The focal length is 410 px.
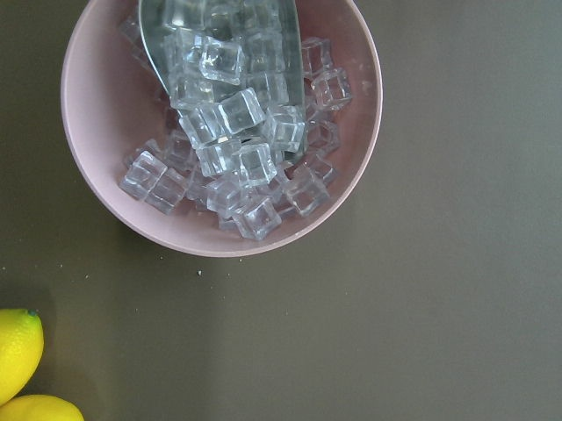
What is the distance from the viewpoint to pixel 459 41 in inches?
13.64

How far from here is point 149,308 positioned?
359 millimetres

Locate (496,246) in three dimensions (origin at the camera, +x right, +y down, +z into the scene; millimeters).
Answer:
(187, 33, 355)

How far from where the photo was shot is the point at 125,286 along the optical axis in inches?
14.09

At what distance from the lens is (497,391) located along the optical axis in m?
0.361

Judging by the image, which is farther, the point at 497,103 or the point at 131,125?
the point at 497,103

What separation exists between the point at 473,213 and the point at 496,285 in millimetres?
67

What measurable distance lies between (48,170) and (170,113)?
0.408 ft

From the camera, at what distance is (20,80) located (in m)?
0.349

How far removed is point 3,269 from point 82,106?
0.626 feet

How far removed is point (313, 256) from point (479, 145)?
17.2 cm

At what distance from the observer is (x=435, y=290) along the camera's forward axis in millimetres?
357

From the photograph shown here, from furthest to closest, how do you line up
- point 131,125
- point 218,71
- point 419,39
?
point 419,39 → point 131,125 → point 218,71

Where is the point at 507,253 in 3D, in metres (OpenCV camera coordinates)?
(0.198, 0.039, 0.355)

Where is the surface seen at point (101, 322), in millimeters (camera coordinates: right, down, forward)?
(-160, 100, 359)

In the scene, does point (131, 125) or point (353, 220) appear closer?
point (131, 125)

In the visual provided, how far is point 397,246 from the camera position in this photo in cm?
35.5

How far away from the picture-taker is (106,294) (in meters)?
0.358

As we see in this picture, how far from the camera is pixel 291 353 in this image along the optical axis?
1.182 ft

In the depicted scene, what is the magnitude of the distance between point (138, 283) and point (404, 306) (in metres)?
0.235

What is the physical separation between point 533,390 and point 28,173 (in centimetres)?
48.6

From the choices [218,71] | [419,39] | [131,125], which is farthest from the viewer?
[419,39]

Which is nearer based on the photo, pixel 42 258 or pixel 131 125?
pixel 131 125
